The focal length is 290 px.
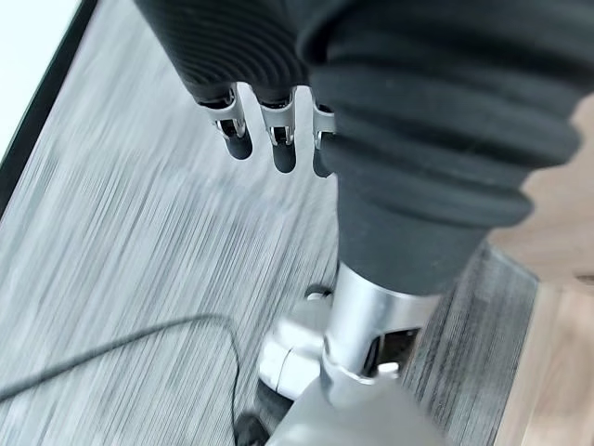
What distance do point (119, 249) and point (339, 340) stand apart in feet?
2.33

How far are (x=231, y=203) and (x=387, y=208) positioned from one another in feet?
2.03

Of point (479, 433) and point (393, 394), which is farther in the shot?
point (479, 433)

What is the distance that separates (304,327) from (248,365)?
0.35 metres

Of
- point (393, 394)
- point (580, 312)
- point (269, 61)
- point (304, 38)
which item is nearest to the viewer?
point (304, 38)

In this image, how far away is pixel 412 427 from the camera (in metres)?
0.14

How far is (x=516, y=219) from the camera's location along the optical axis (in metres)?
0.06

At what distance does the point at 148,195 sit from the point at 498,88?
2.416ft

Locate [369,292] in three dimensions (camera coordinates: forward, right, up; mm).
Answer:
(76, 18, -14)

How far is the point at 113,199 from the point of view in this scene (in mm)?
676

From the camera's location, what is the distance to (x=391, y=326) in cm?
8.0

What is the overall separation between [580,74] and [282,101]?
0.11m

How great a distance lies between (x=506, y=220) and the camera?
0.06 m

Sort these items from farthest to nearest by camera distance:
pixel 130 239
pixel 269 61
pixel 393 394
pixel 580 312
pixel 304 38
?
1. pixel 130 239
2. pixel 580 312
3. pixel 393 394
4. pixel 269 61
5. pixel 304 38

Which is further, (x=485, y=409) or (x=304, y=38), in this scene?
(x=485, y=409)

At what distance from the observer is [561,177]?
32.4cm

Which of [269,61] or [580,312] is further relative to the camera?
[580,312]

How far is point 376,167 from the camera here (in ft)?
0.20

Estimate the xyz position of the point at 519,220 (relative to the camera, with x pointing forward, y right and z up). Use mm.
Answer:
(64, 47, 4)

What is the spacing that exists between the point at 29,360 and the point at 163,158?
53.7cm

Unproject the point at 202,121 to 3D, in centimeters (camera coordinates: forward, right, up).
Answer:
(68.8, -23.6, 27.8)

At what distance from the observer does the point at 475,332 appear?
567 millimetres

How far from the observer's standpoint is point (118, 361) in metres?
0.62
